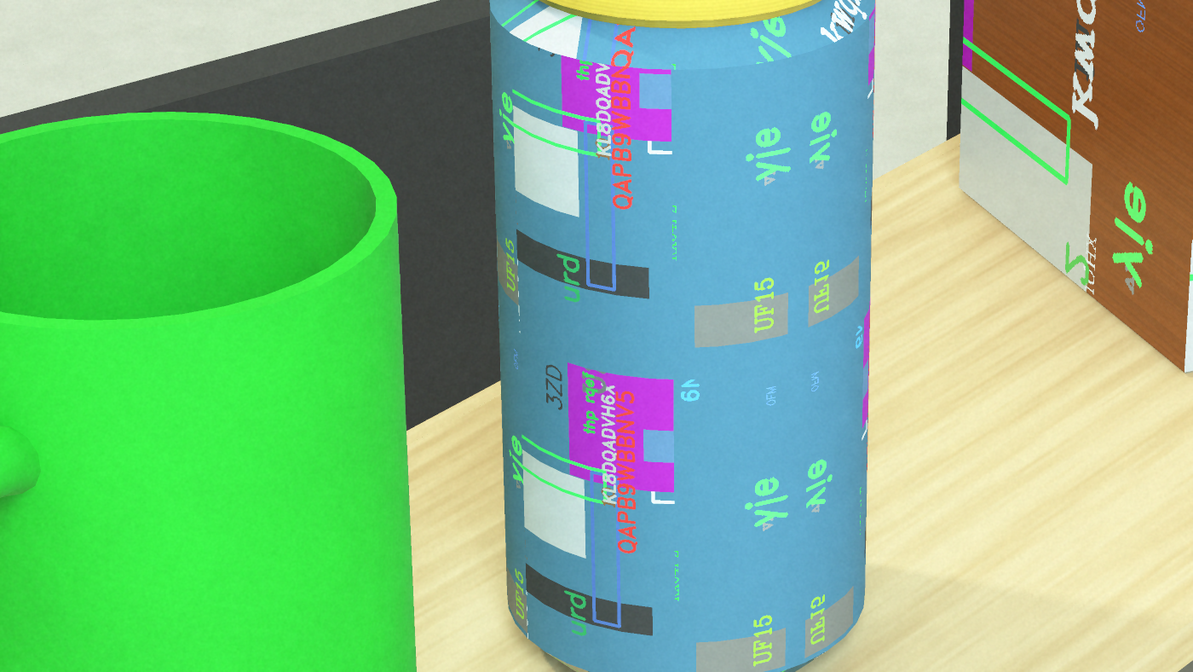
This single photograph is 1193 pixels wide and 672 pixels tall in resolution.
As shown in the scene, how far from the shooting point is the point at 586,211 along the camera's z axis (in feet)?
1.940

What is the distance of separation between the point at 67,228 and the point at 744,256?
0.105 meters

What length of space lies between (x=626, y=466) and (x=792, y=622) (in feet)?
0.137

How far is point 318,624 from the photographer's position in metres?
0.543

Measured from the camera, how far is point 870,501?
693 millimetres

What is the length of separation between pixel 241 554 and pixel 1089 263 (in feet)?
0.930

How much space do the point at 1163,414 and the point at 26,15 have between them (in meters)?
3.905

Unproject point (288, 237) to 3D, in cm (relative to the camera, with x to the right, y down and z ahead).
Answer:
(-4.7, -1.5, 57.9)

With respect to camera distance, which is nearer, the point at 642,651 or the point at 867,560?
the point at 642,651

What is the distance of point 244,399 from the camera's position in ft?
1.709

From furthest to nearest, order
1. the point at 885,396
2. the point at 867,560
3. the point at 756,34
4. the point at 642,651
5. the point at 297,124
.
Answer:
1. the point at 297,124
2. the point at 885,396
3. the point at 867,560
4. the point at 642,651
5. the point at 756,34

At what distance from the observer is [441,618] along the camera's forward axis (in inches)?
25.88

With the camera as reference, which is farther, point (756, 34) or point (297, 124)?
point (297, 124)

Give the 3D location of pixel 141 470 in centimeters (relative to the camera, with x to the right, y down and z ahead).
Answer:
(-6.3, 1.9, 52.1)

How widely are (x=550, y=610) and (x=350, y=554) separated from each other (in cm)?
9.1

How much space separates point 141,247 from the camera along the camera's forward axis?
586mm

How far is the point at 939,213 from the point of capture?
808 millimetres

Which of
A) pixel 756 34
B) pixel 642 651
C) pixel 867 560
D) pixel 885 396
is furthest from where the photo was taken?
pixel 885 396

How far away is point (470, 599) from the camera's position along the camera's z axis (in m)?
0.663

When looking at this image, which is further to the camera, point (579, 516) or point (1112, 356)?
point (1112, 356)

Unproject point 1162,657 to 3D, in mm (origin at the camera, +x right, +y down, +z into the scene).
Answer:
(97, 55, 648)

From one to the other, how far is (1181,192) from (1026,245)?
2.84 inches

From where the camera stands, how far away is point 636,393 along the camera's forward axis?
602mm
